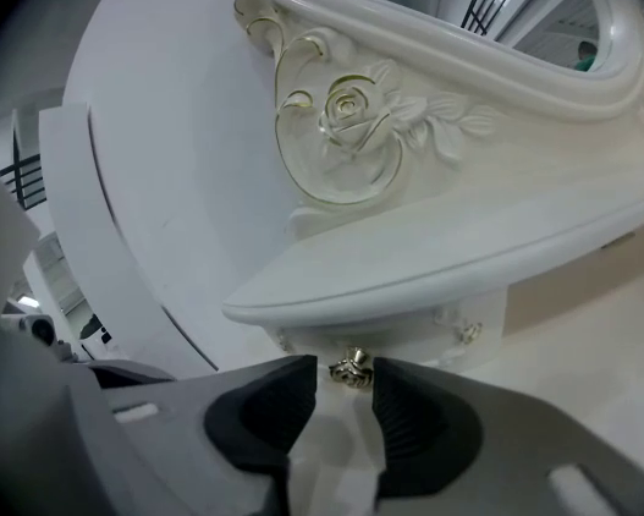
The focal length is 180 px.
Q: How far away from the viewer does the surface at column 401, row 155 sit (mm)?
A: 143 millimetres
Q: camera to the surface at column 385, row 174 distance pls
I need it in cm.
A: 15.7 centimetres
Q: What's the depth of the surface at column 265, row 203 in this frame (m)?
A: 0.269 metres
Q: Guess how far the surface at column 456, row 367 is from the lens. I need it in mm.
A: 83 millimetres
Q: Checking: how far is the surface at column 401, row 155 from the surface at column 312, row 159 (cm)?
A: 8.9 centimetres
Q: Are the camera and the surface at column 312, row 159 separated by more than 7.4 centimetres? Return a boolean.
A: True
